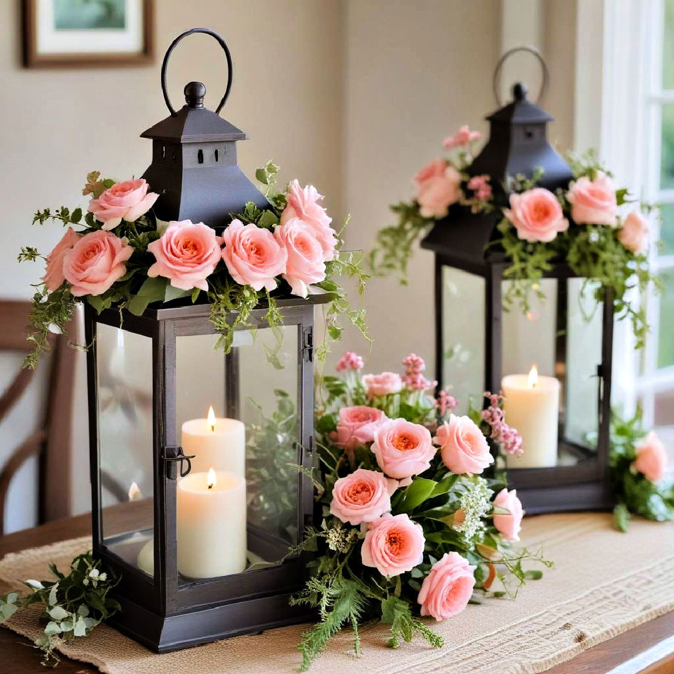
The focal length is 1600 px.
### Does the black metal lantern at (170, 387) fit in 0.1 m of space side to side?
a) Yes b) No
b

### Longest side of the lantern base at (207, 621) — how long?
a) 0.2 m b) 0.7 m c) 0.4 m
a

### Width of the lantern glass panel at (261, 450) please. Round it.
0.1 m

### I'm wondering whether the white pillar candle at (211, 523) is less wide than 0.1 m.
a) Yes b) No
a

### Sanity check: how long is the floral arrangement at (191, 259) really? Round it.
0.3 m

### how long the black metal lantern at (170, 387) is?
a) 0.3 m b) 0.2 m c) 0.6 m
c

